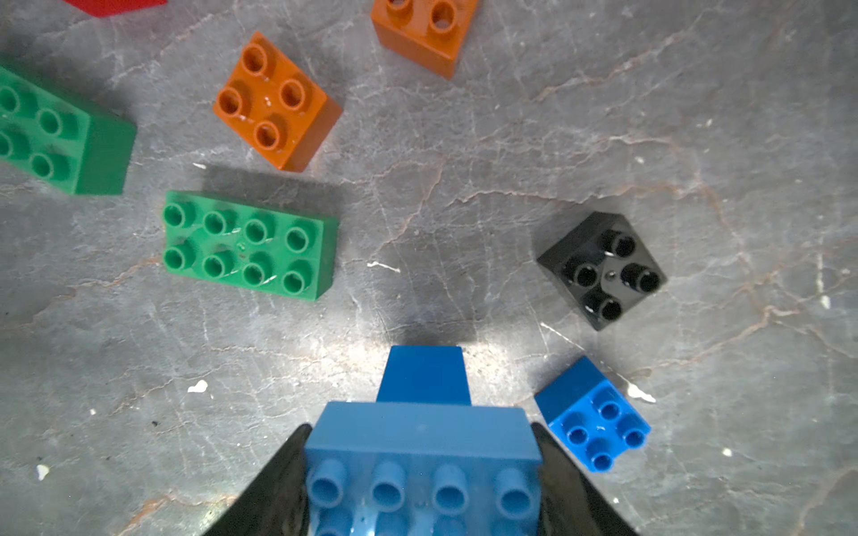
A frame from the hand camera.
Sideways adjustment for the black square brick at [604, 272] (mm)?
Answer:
70 millimetres right
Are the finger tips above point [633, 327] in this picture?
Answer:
no
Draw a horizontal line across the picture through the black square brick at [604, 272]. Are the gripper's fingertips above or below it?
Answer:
below
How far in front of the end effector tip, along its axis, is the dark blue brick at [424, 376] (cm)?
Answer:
2.2 centimetres
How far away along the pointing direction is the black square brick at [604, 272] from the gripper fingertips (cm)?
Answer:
4.0 centimetres
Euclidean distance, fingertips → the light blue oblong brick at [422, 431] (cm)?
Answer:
1.4 centimetres
